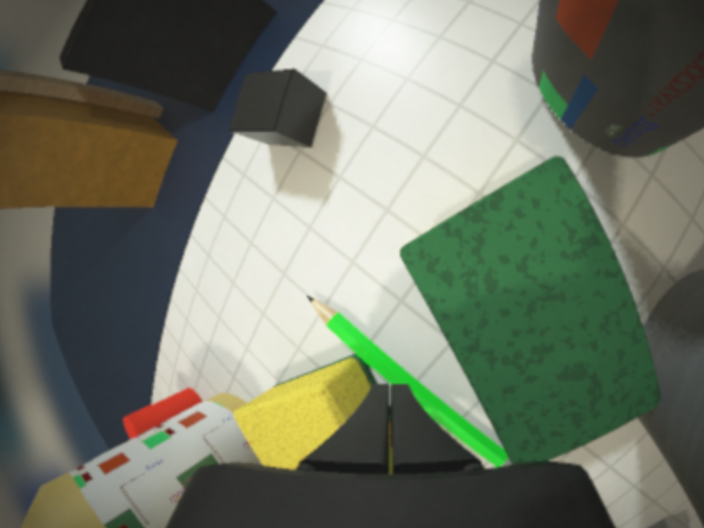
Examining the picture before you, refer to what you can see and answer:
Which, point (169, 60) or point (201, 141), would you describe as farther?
point (201, 141)

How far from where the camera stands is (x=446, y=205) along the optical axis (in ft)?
0.394

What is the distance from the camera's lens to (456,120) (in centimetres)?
11.5

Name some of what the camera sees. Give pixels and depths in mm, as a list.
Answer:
- sponge [537, 314]: 76 mm
- cylinder [161, 412]: 172 mm
- bottle [132, 491]: 89 mm
- cube [278, 108]: 116 mm
- pencil [400, 375]: 125 mm

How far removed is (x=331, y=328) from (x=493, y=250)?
81mm

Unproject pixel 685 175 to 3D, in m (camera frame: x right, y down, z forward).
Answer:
(0.139, -0.042, 0.071)

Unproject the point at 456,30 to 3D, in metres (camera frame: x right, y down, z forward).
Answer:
(0.045, -0.110, 0.110)

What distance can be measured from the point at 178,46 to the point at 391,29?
4.025ft

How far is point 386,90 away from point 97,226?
2750 mm

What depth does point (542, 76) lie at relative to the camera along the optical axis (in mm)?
84

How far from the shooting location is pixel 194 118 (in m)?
1.270

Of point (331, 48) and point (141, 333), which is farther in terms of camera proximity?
point (141, 333)

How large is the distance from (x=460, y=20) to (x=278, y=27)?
53.16 inches

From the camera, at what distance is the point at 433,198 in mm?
122

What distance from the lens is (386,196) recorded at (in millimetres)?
131

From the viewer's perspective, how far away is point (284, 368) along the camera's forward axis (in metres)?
0.163

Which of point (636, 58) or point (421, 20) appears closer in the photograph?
point (636, 58)

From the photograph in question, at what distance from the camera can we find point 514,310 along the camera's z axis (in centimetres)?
7.8
